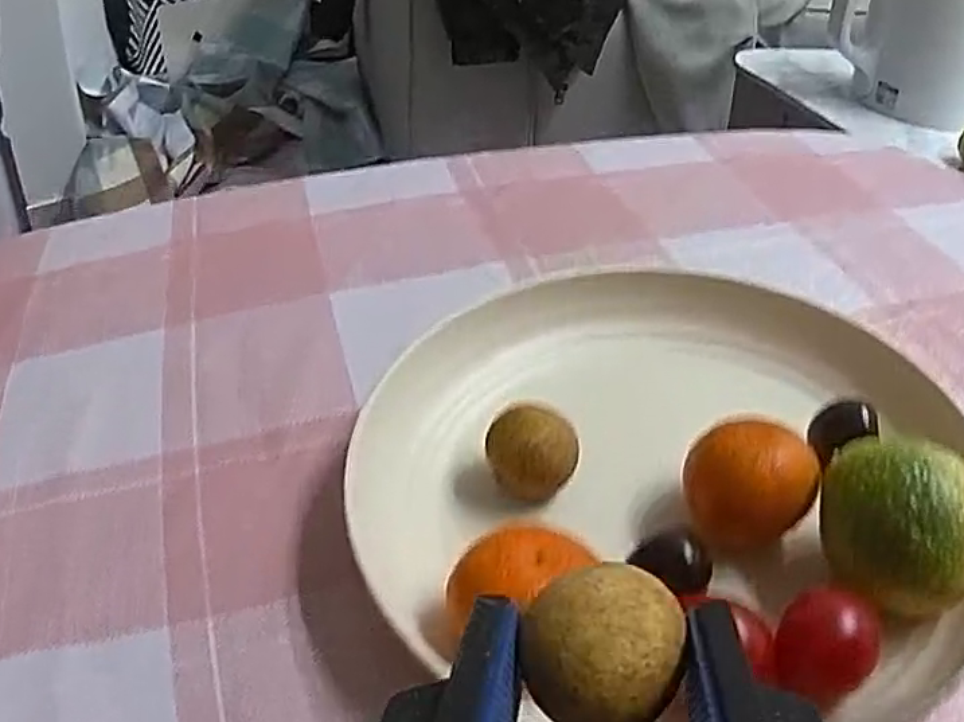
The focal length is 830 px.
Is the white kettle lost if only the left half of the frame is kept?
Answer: Yes
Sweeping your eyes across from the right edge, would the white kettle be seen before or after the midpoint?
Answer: Before
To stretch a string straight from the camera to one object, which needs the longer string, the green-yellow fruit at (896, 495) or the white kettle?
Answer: The white kettle
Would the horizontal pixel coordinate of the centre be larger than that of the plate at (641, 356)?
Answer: No
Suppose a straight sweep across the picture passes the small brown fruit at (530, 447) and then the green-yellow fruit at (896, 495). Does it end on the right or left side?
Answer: Right
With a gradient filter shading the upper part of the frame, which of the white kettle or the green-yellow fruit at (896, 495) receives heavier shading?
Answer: The white kettle
